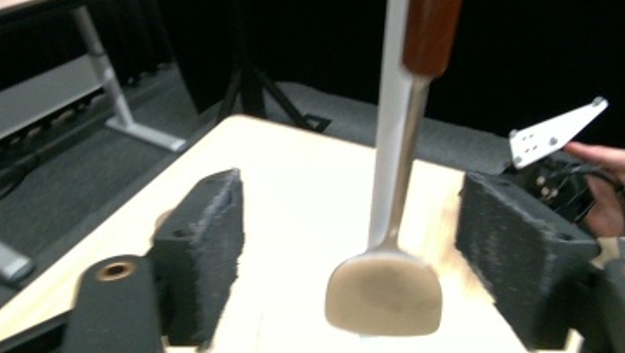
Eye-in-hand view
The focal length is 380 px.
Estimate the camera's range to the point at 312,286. Depth: 414 millimeters.
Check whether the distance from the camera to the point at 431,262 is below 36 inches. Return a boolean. True
